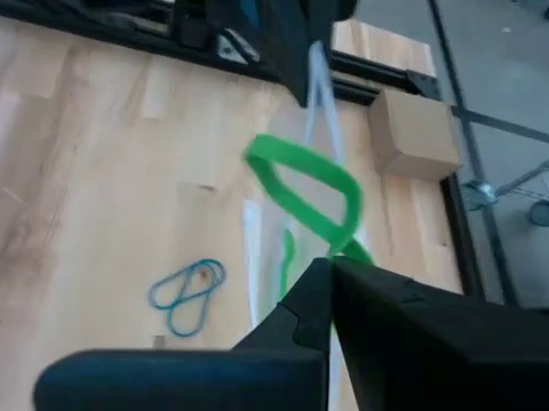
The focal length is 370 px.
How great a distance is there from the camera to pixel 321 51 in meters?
0.128

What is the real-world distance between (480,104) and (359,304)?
223.3 centimetres

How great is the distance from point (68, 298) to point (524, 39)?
3.066m

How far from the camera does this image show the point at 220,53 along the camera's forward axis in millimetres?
469

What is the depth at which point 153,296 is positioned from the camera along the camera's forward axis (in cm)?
34.7

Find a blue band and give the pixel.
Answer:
(189, 293)

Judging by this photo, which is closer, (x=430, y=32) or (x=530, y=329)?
(x=530, y=329)

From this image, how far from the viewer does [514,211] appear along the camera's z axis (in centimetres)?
159.8

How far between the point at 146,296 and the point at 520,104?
2.403 metres

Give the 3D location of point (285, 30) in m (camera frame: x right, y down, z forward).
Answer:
(0.004, -0.061, 0.128)

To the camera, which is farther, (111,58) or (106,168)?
(111,58)

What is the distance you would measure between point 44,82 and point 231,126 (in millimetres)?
201

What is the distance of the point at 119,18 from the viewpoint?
445 mm

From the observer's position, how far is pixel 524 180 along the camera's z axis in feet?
4.317

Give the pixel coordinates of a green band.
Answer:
(310,196)

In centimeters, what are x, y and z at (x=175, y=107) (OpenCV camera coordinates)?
(-11.5, -11.4, 43.9)

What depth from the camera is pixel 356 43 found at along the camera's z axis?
1.935 ft

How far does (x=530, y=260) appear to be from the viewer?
1.495 m
